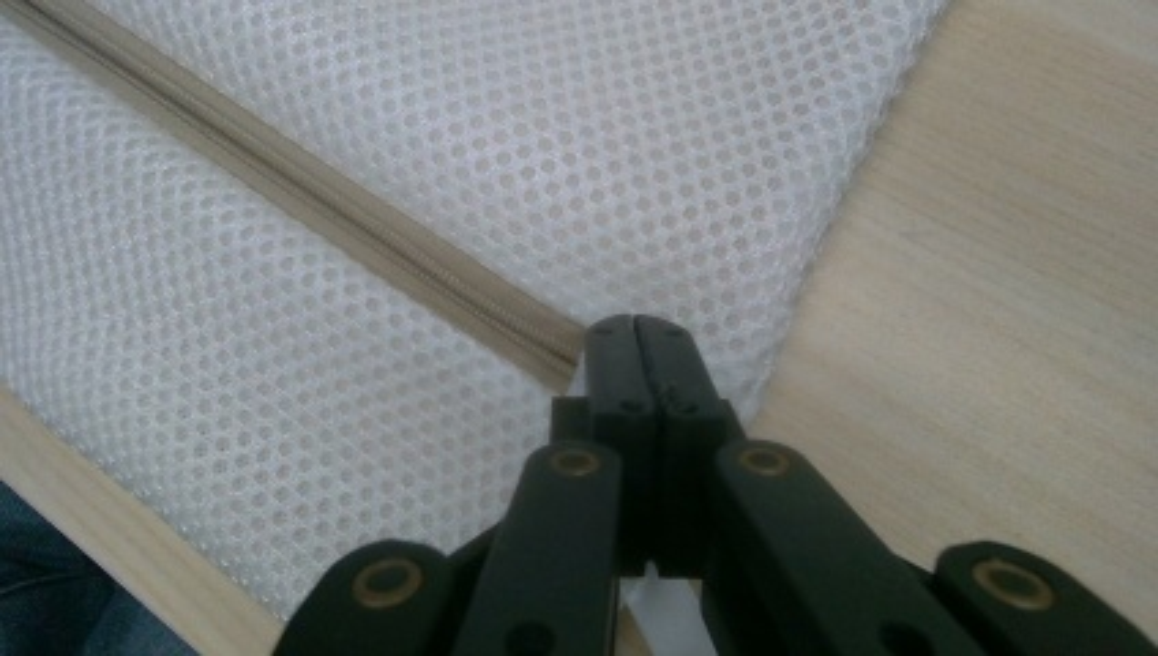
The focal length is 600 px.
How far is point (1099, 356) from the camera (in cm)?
11.9
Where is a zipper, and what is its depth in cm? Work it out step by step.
Location: (315, 192)
Edge pixels: (275, 207), (310, 154)
Size in pixels = √((310 - 275)² + (207 - 154)²) = 64 px
True size ≈ 1.5 cm
Depth = focal length · true size / size in pixels = 600 · 1.5 / 64 = 14.1 cm
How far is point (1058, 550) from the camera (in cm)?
11.5
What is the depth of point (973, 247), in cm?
12.4
